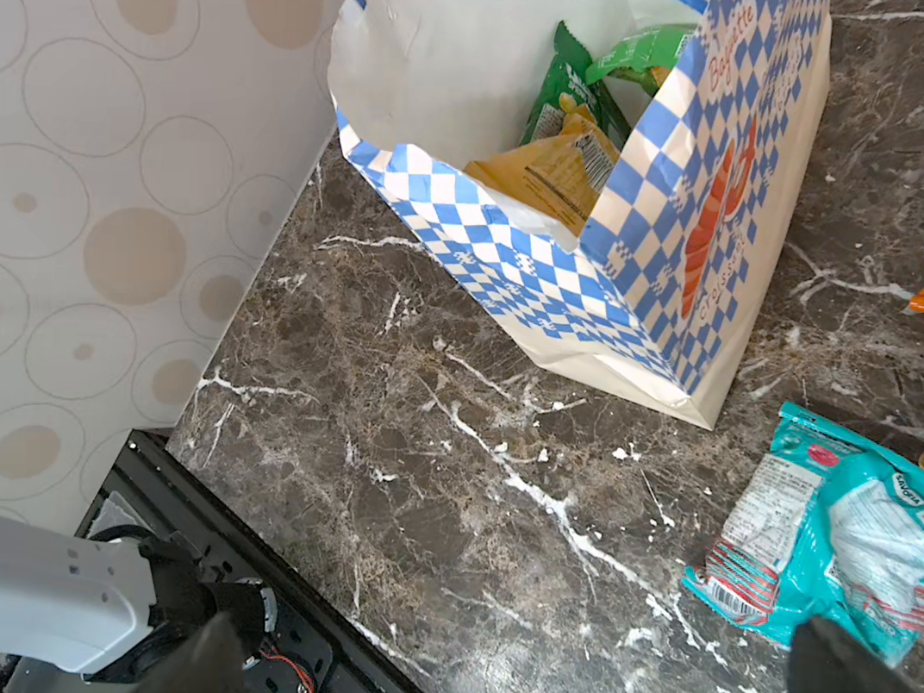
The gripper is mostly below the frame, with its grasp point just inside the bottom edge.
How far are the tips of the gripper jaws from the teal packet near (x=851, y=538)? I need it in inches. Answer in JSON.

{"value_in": 12.2}

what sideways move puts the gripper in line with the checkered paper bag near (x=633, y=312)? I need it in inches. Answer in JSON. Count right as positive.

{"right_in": 1.9}

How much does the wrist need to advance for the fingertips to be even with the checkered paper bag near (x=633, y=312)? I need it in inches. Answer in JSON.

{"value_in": 6.4}

